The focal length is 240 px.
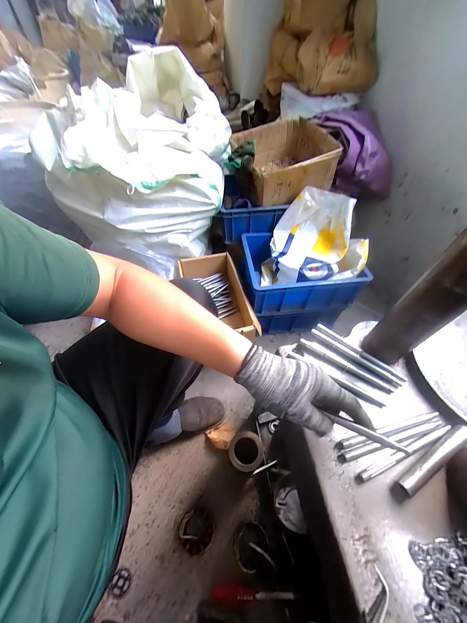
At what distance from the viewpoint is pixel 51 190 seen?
2.472 ft

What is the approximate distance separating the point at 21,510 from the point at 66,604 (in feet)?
0.34

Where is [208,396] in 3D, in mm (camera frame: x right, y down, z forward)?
(-86, 289, 800)

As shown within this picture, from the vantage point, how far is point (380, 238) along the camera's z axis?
3.427 ft

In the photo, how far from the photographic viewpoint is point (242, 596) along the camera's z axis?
0.52 meters

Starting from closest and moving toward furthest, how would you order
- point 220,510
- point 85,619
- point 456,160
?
point 85,619, point 220,510, point 456,160

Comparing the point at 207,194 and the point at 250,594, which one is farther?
the point at 207,194

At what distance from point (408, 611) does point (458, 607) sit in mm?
49

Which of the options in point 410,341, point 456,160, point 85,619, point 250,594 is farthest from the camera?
point 456,160

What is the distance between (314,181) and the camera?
788 mm

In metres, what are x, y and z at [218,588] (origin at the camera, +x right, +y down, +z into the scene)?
(-0.035, 0.632, 0.537)

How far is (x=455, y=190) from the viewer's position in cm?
80.3

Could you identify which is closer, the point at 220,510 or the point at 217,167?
the point at 220,510

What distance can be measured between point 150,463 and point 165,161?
0.88 metres

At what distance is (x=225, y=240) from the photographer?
0.91 metres

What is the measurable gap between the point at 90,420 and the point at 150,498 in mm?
464

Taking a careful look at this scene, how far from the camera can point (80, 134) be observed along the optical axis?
58.6 cm

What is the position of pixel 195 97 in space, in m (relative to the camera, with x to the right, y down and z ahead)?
(-0.125, -0.695, 0.764)

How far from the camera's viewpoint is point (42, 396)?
0.816 ft

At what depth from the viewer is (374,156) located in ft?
2.71

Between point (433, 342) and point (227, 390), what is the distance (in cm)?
58.1

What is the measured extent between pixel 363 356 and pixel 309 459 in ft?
1.34
